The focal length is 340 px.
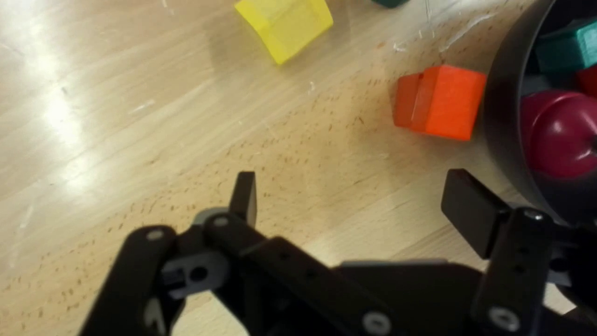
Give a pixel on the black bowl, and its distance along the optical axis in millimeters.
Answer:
[503,88], 184 millimeters

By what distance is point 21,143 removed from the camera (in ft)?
0.69

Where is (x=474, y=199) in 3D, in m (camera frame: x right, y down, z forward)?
(0.069, 0.012, 0.136)

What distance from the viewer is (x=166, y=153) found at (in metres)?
0.22

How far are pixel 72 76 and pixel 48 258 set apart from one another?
119 mm

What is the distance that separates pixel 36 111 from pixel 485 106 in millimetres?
271

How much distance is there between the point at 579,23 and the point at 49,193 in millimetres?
350

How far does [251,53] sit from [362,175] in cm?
11.0

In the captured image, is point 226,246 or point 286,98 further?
point 286,98

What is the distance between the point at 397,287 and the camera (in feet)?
0.28

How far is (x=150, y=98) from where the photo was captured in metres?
0.21

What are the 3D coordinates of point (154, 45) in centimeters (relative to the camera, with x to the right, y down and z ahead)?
(-8.9, -7.6, 20.9)

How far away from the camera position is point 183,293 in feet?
0.37

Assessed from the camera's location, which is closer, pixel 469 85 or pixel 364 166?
pixel 469 85

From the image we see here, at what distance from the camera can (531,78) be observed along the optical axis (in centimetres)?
23.6

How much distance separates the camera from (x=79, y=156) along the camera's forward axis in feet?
0.70

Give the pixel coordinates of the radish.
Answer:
(557, 135)

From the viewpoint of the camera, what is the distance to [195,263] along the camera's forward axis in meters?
0.11
